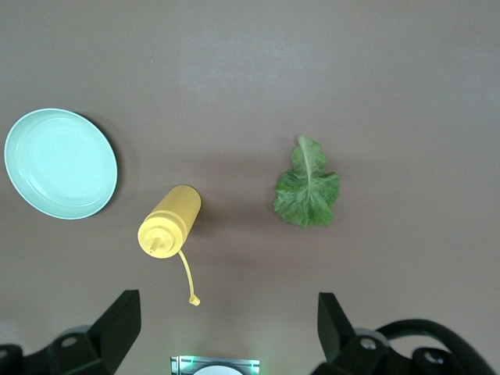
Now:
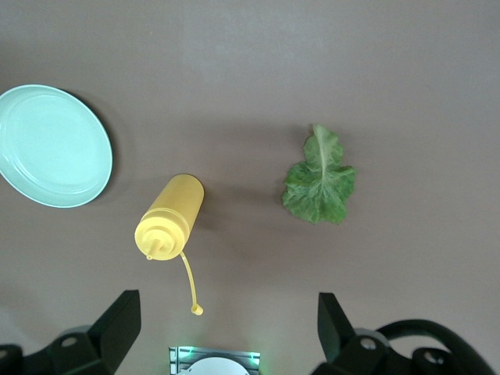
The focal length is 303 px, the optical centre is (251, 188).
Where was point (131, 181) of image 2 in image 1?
[134, 193]
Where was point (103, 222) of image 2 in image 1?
[108, 232]
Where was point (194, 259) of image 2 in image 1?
[193, 265]
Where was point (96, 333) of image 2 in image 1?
on the gripper
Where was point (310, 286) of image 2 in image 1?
[304, 289]
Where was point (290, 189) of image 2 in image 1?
[279, 195]
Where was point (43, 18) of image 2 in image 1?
[59, 52]
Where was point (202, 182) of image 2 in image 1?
[199, 192]
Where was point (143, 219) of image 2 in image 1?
[145, 220]
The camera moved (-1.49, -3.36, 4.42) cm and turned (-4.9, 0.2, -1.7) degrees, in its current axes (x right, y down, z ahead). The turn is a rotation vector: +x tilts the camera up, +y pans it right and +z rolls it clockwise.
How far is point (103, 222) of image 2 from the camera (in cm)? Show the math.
Same point in image 1: (108, 232)
Lens distortion: small
Corrected for the turn = (108, 232) rotated by (4.9, -0.2, 1.7) degrees = (107, 202)
Disparity in y = 202 − 222 = -20 px
Pixels from centre = 202 − 188 = 14 px
Depth = (focal length × move down − pixels from centre × move ahead) / disparity = (303 × (-3.36) − 14 × 4.42) / (-20) = (-1018.08 − 61.88) / (-20) = -1079.96 / (-20) = 54.0 cm
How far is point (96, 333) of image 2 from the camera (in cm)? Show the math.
Same point in image 1: it moves with the camera, so can't triangulate
Estimated depth ≈ 11.3 cm
